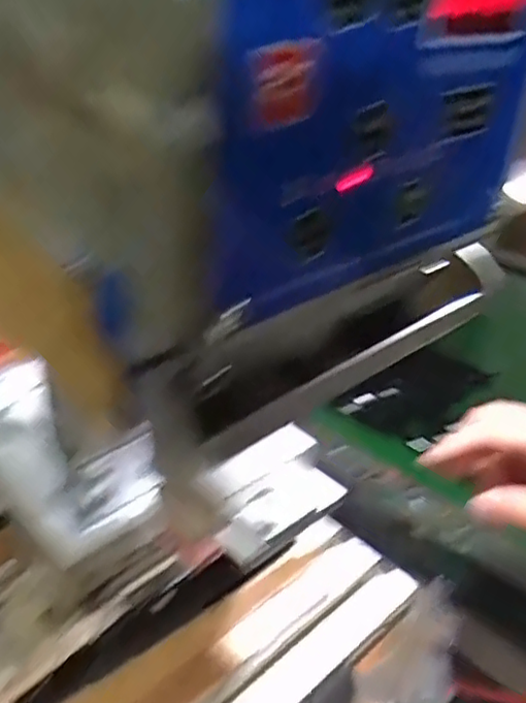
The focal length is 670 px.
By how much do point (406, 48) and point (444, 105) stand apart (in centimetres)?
2.9

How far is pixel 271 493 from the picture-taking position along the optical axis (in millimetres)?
347

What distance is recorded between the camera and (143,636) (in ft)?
1.17

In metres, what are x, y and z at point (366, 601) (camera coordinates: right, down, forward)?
(0.066, 0.157, 0.430)

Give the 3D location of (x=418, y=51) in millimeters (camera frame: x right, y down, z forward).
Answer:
(46, -89, 191)

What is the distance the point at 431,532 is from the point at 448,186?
473mm

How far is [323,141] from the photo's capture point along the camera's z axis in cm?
17.6

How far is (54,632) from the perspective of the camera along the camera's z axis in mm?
486

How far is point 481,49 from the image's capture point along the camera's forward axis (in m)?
0.20

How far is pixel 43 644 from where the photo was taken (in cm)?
48.4

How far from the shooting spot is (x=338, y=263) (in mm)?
204

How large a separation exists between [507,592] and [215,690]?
1.166 ft

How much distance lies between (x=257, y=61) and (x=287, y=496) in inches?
9.55

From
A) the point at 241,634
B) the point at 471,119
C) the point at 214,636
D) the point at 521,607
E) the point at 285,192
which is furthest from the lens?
the point at 521,607

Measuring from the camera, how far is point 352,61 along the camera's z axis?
0.562 ft

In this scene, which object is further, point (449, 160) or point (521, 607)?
point (521, 607)

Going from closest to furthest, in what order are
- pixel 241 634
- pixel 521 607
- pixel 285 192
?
pixel 285 192 < pixel 241 634 < pixel 521 607

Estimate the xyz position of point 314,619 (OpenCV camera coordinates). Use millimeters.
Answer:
(30, 156, 402)

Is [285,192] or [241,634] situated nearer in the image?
[285,192]

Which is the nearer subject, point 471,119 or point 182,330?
point 182,330

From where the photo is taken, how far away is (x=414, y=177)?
21.6 cm

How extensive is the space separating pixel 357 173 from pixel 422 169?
3.5cm

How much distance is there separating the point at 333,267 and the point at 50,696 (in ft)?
0.84
